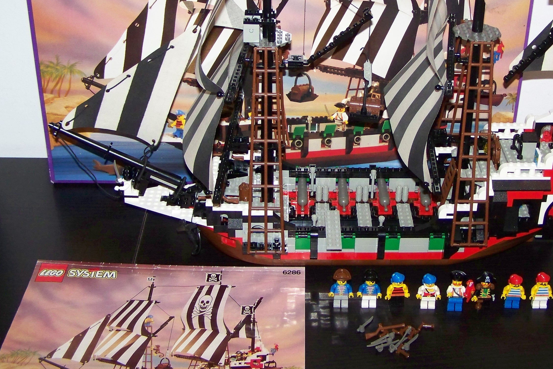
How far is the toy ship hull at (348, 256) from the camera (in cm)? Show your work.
Edge pixels: (203, 237), (534, 237)
Real span ≈ 38.3 cm
Span in pixels = 534 − 203 = 331 px
Focal length ≈ 820 px
Depth = focal length × real span / span in pixels = 820 × 38.3 / 331 = 94.9 cm
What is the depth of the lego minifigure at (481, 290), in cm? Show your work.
Edge pixels: (488, 271), (476, 309)
Real span ≈ 4.1 cm
Span in pixels = √((488 − 476)² + (309 − 271)²) = 40 px
Depth = focal length × real span / span in pixels = 820 × 4.1 / 40 = 84.0 cm
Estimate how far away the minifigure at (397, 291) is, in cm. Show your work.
Edge pixels: (397, 271), (397, 306)
Real span ≈ 3.7 cm
Span in pixels = 306 − 271 = 35 px
Depth = focal length × real span / span in pixels = 820 × 3.7 / 35 = 86.7 cm
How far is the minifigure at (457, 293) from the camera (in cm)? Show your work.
Edge pixels: (456, 270), (455, 311)
Real span ≈ 4.2 cm
Span in pixels = √((456 − 455)² + (311 − 270)²) = 41 px
Depth = focal length × real span / span in pixels = 820 × 4.2 / 41 = 84.0 cm
